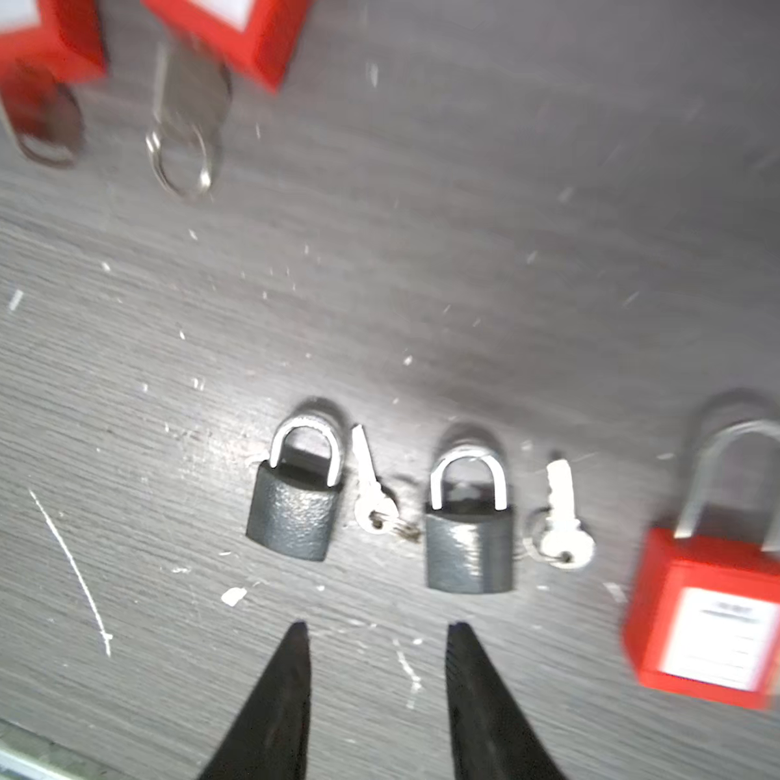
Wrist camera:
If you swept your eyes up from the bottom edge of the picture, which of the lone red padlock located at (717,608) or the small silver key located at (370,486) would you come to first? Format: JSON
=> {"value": "the lone red padlock"}
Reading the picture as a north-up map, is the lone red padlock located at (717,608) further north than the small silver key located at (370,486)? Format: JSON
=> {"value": "no"}
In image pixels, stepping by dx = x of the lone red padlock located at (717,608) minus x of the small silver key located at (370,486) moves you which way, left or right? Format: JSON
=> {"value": "right"}
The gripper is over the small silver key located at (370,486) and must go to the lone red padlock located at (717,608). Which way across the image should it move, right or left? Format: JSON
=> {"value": "right"}
